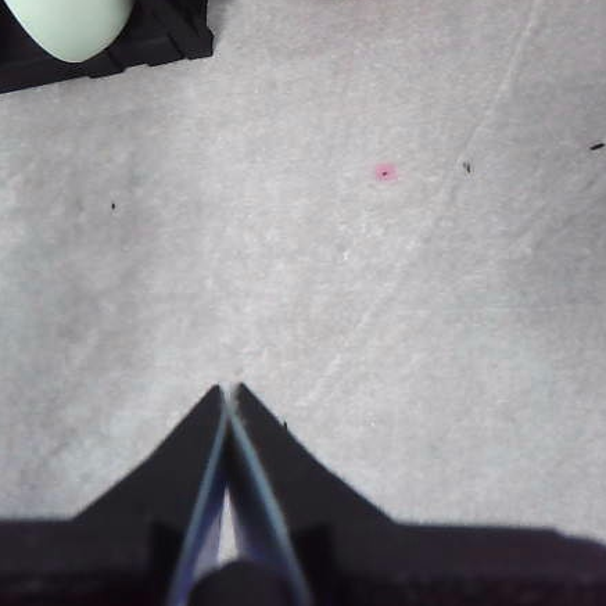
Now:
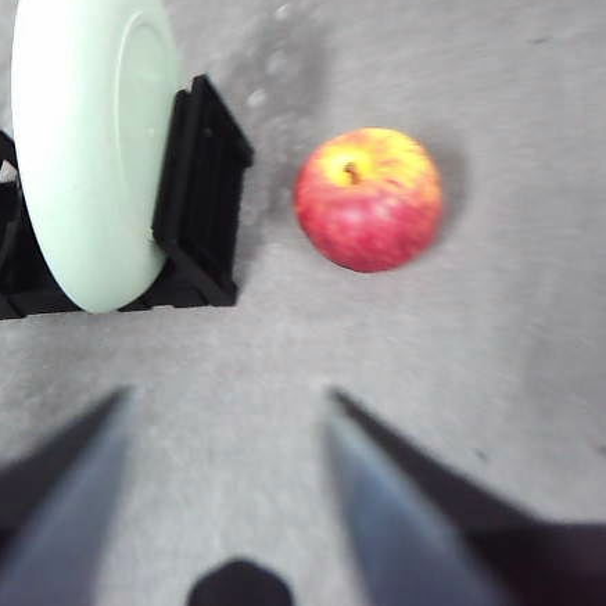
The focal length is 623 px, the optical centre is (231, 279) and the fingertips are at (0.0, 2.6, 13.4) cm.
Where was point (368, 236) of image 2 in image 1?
out of view
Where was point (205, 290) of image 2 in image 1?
[179, 38]
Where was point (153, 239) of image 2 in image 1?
out of view
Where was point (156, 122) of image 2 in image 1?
out of view
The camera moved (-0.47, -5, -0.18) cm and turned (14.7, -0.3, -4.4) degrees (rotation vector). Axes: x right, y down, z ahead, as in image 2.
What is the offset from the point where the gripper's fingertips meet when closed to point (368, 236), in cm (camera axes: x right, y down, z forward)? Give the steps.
Same point in image 1: out of view, so can't triangulate
Estimated depth ≈ 30.8 cm
Right of the camera = (x - centre x) * depth / focal length = (368 - 231) * 30.8 / 623 = 6.8 cm
Down from the camera = (y - centre y) * depth / focal length = (236 - 279) * 30.8 / 623 = -2.1 cm
From the fingertips = (right, down, depth) - fingertips = (6.8, -2.1, 30.8) - (0.0, 2.6, 13.4) = (6.8, -4.7, 17.4) cm
Between the fingers? no
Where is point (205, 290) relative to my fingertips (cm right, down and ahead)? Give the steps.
Same point in image 1: (179, 38)
Lens distortion: small
Without the rotation = (179, 38) rotated by (-14.7, 0.3, 4.4) degrees = (197, 206)
Parallax in y = 206 - 290 = -84 px
Pixels from centre = 206 - 279 = -73 px
Depth = (focal length * move down - pixels from centre * move ahead) / parallax = (623 * (-5) - (-73) * (-0.18)) / (-84) = (-3115 - 13.14) / (-84) = -3128.14 / (-84) = 37.2 cm
Right of the camera = (x - centre x) * depth / focal length = (205 - 231) * 37.2 / 623 = -1.6 cm
Down from the camera = (y - centre y) * depth / focal length = (290 - 279) * 37.2 / 623 = 0.7 cm
From the fingertips = (right, down, depth) - fingertips = (-1.6, 0.7, 37.2) - (0.0, 2.6, 13.4) = (-1.6, -1.9, 23.8) cm
Between the fingers? no
